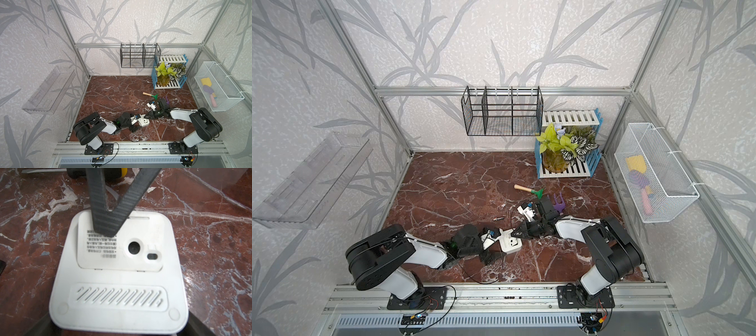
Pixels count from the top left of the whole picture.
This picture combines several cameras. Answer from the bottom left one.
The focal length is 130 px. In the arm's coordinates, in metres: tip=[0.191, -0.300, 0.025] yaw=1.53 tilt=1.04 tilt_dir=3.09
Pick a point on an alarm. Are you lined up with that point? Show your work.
Alarm: at (118, 282)
Where the gripper would land if lowered vertically: (118, 313)
Offset right in the image ≈ -0.001 m
Offset up in the image ≈ 0.013 m
Image right, in the arm's axes = (cos(yaw), sin(yaw)) = (cos(1.53), sin(1.53)) = (0.041, 0.999)
Image up, in the arm's axes = (-sin(yaw), cos(yaw)) = (-0.999, 0.041)
Move = offset right · image right + offset up · image up = -0.001 · (0.041, 0.999) + 0.013 · (-0.999, 0.041) = (-0.013, 0.000) m
New position = tip + move = (0.191, -0.300) + (-0.013, 0.000) = (0.178, -0.300) m
Length of the move = √((-0.013)² + 0.000²) = 0.013 m
Lined up (within 0.02 m)? 0.013 < 0.02, so yes
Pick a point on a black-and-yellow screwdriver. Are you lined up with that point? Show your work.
Black-and-yellow screwdriver: at (112, 170)
Where the gripper would land if lowered vertically: (118, 313)
Offset right in the image ≈ -0.008 m
Offset up in the image ≈ 0.166 m
Image right, in the arm's axes = (cos(yaw), sin(yaw)) = (cos(1.53), sin(1.53)) = (0.041, 0.999)
Image up, in the arm's axes = (-sin(yaw), cos(yaw)) = (-0.999, 0.041)
Move = offset right · image right + offset up · image up = -0.008 · (0.041, 0.999) + 0.166 · (-0.999, 0.041) = (-0.166, -0.001) m
New position = tip + move = (0.191, -0.300) + (-0.166, -0.001) = (0.025, -0.301) m
Length of the move = √((-0.166)² + (-0.001)²) = 0.166 m
Lined up (within 0.02 m)? 0.166 ≥ 0.02, so no
